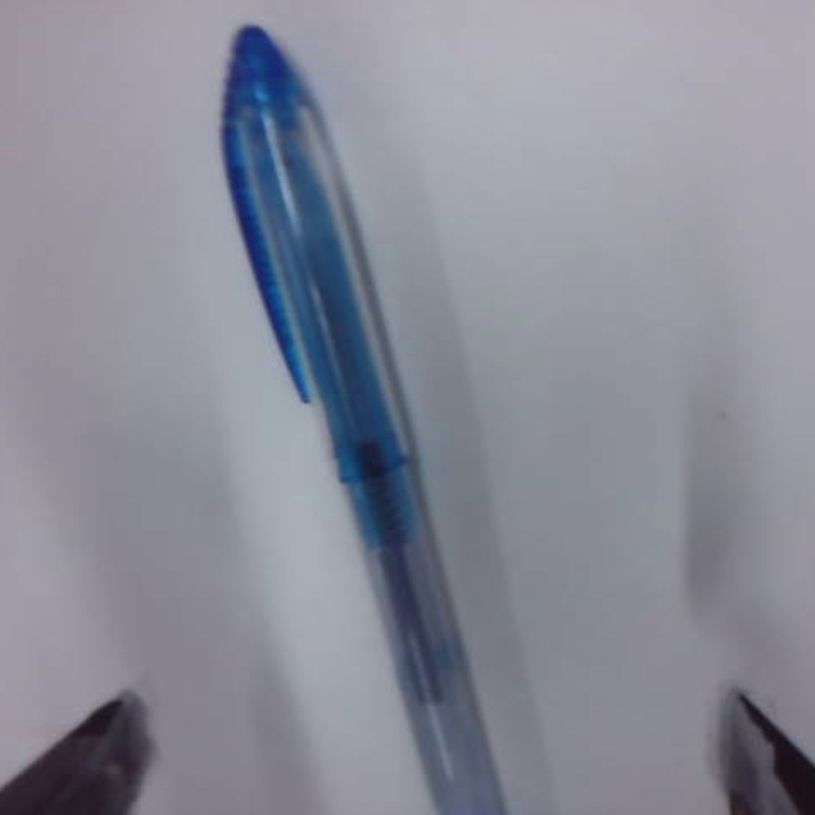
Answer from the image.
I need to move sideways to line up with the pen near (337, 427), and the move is 1.8 cm to the left.
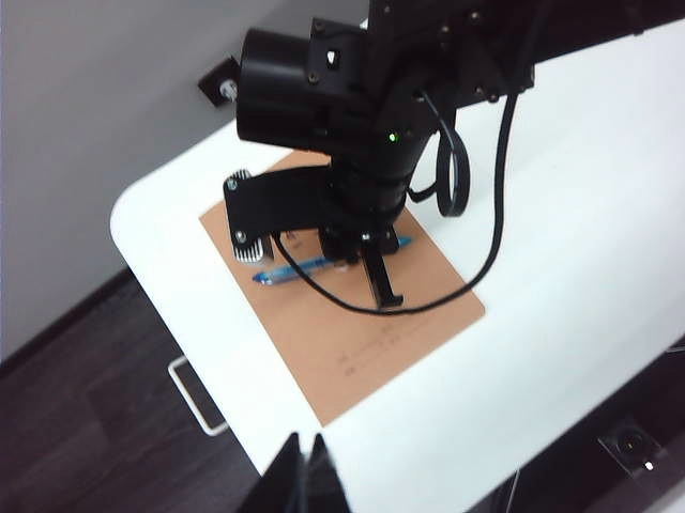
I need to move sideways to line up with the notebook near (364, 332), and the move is 1.8 cm to the right.
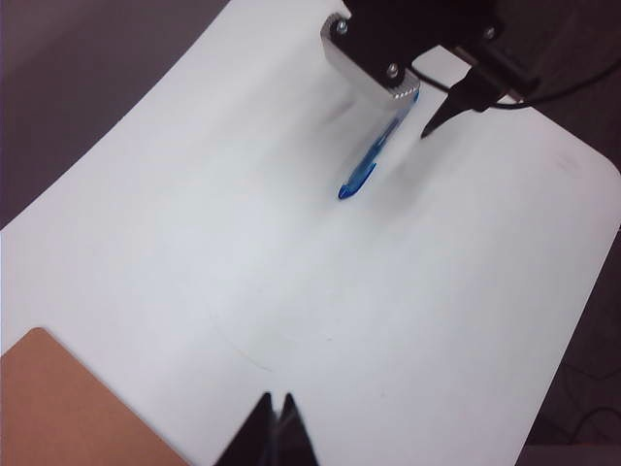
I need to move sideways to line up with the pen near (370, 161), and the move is 5.5 cm to the right.
